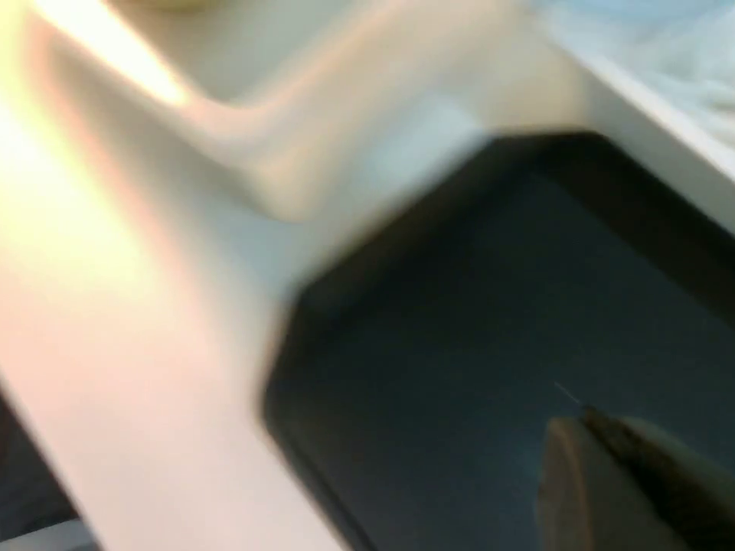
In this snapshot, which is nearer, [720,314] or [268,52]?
[720,314]

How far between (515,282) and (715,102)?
0.17 m

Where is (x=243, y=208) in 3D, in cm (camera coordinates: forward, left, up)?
(49.2, 8.8, 4.8)

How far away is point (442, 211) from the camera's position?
475 millimetres

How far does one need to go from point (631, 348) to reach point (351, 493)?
19.0cm

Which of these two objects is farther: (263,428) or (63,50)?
(63,50)

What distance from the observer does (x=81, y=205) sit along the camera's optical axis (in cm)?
50.4

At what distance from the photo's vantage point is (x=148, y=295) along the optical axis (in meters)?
0.47

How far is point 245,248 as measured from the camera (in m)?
0.48

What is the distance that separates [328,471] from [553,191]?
23.7 cm

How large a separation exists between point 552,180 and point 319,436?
0.762 ft

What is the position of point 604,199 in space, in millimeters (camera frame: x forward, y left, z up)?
(470, -157, 51)

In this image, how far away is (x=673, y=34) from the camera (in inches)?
18.97

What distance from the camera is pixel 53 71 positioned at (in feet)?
1.84

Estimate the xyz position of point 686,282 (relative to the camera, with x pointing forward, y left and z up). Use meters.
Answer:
(0.443, -0.198, -0.005)

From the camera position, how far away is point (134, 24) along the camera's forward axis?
57.3cm

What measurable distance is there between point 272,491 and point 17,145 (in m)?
0.34

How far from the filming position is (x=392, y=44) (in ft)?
1.38

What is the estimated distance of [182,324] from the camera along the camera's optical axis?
1.500 ft

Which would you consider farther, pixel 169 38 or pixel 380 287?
pixel 169 38

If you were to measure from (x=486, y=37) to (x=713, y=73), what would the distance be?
0.16m
